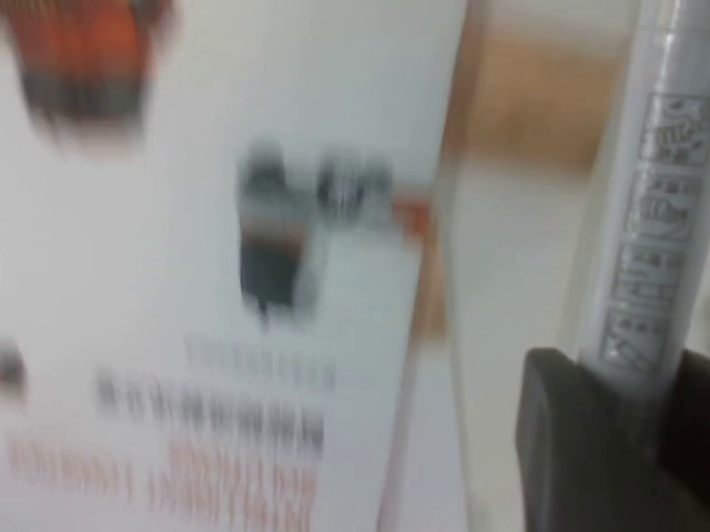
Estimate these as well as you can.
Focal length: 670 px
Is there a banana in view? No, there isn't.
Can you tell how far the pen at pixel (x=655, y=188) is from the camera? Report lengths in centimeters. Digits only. 11.0
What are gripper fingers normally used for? They are used for grasping and holding objects.
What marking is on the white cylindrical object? A row of grey box-shaped designs
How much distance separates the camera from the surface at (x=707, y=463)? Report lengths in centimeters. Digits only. 9.6
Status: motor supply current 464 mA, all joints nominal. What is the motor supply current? 464 mA
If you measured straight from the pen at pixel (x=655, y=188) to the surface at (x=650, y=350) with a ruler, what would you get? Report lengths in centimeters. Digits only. 2.7
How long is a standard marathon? A standard marathon is about 42.2 kilometres long.
